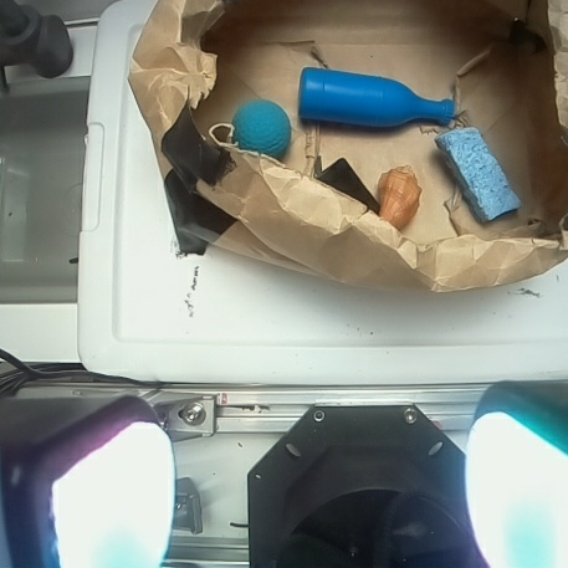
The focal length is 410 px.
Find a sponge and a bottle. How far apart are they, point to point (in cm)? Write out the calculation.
Sponge: at (476, 174), depth ≈ 27.0 cm
Bottle: at (371, 98), depth ≈ 27.3 cm
Difference in the image plane ≈ 8.7 cm
Depth difference = 27.3 − 27.0 = 0.3 cm
Total distance = √(difference in the image plane² + depth difference²) = √(8.7² + 0.3²) = 8.7 cm
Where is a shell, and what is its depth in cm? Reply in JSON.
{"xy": [398, 196], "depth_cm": 27.1}
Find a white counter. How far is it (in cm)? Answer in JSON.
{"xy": [353, 315], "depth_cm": 28.5}
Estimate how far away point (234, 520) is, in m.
0.280
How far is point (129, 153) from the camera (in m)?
0.295
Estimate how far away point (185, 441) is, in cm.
28.7
